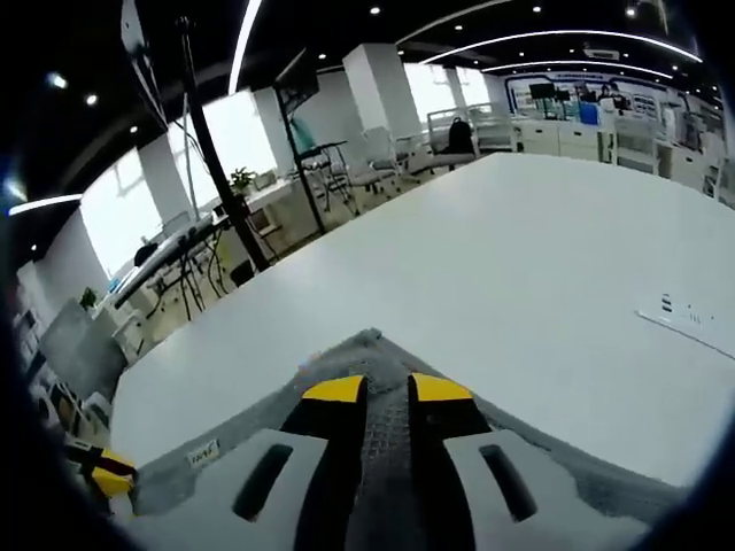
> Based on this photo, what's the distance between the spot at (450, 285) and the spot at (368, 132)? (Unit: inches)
About 130.1 in, straight-line.
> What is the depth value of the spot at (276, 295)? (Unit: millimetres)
Approximately 300 mm.
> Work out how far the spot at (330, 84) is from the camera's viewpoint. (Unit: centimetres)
Approximately 372.7 cm.
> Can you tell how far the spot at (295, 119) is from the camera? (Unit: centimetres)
It's roughly 129.2 cm from the lens.
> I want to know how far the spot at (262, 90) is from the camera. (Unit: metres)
I'd say 3.232 m.
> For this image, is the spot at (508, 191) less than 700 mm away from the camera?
yes
